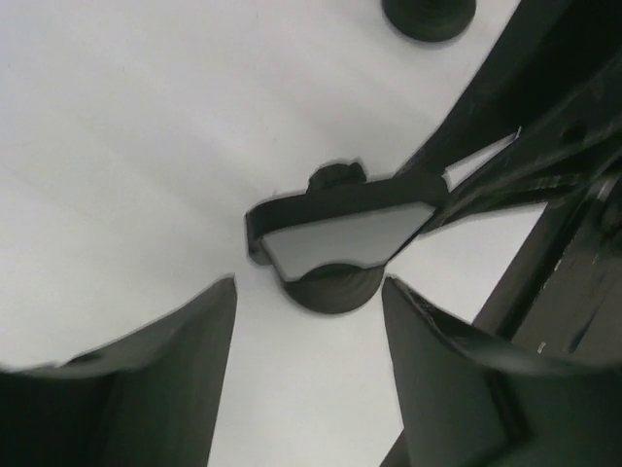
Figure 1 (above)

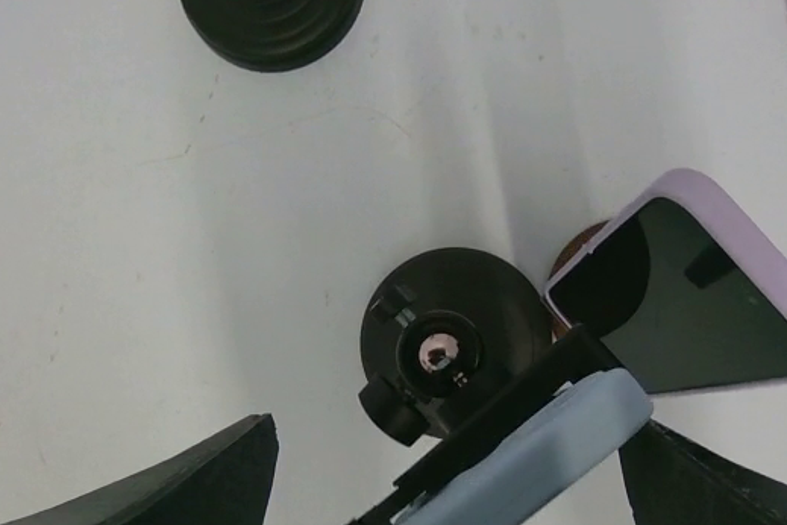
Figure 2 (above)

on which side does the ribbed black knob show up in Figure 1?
right
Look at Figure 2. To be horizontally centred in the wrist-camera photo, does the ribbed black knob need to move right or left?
right
